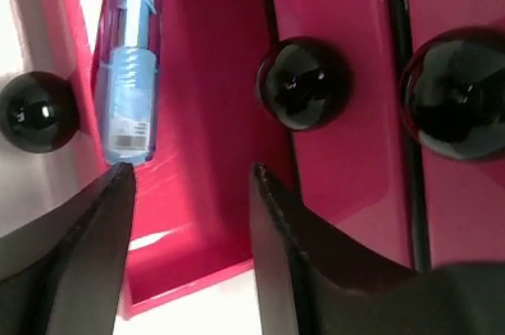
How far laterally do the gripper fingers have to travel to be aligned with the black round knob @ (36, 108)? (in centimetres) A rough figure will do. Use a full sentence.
For the fingers to line up with the black round knob @ (36, 108), the hand should shift 6cm left.
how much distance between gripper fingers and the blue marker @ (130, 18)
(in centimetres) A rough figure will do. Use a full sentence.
The blue marker @ (130, 18) is located 8cm from the end effector's fingertips.
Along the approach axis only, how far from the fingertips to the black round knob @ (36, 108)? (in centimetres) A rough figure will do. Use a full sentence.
The fingertips would draw even with the black round knob @ (36, 108) after a forward move of 3cm.
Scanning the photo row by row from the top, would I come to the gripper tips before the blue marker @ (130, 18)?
No.
